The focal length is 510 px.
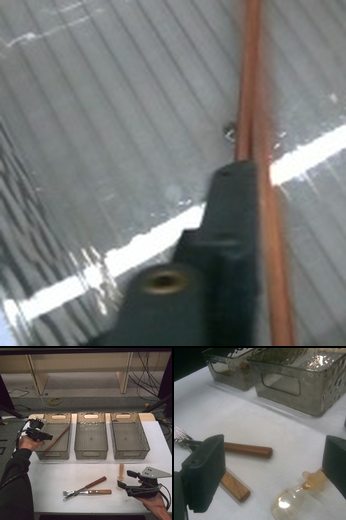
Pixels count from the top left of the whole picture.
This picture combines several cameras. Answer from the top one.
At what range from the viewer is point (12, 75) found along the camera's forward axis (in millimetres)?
214

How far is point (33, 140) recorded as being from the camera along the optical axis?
204 mm

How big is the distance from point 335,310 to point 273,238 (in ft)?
0.112

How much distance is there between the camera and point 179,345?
5.9 cm

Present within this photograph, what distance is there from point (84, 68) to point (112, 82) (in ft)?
0.042

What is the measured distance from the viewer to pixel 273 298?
177 millimetres

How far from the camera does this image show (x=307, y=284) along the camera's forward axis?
17.7 cm

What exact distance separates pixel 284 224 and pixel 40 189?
0.297 ft

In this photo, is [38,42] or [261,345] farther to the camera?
[38,42]

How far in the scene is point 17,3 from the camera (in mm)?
225

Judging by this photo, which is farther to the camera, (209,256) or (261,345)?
(261,345)

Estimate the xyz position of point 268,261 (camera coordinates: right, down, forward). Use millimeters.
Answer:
(35, 32, 181)

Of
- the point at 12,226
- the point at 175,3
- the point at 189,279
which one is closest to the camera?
the point at 189,279

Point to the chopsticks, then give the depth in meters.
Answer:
(251,96), 0.195 meters

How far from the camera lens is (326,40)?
207 millimetres

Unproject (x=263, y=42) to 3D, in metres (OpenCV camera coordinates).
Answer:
(0.038, -0.055, 0.209)

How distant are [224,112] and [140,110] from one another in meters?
0.033

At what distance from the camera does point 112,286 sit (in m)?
0.184
